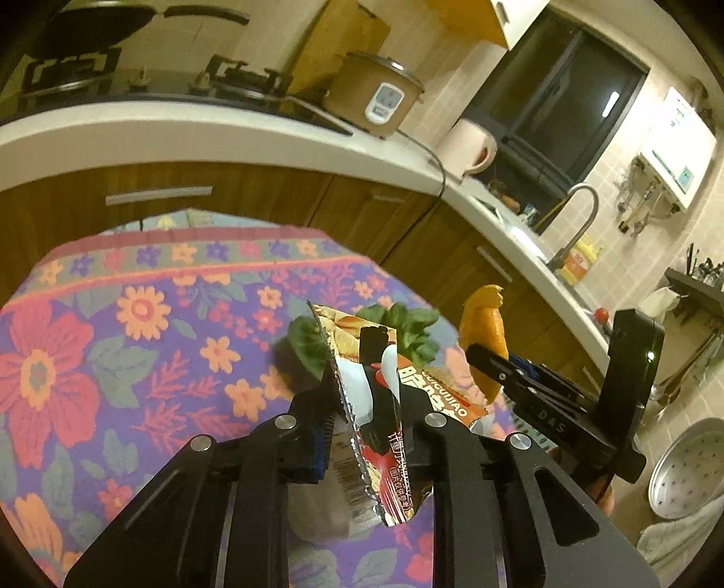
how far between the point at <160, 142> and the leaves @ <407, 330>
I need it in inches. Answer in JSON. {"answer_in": 12.8}
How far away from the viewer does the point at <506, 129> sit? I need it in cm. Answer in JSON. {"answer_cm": 107.6}
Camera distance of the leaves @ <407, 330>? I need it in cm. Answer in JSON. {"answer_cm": 26.6}
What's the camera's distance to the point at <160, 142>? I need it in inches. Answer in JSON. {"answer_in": 7.7}
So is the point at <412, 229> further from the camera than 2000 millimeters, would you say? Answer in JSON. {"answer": false}
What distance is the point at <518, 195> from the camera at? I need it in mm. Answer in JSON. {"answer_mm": 1142}
